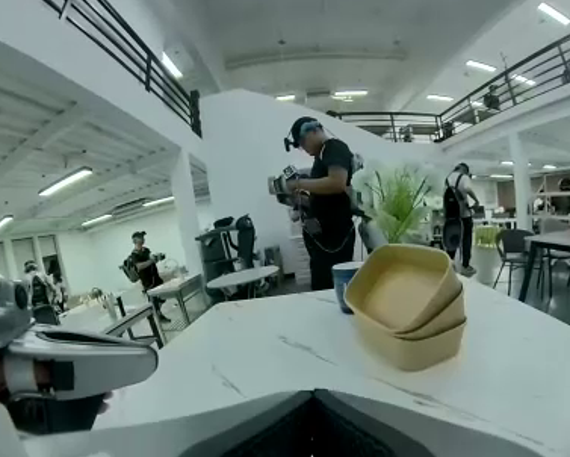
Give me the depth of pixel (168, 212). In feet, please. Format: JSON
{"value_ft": 14.4}
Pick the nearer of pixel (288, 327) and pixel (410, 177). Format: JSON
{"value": "pixel (410, 177)"}
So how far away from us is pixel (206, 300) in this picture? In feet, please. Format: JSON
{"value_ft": 10.7}
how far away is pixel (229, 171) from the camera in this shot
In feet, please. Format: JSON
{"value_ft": 13.3}
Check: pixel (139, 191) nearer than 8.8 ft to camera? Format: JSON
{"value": false}
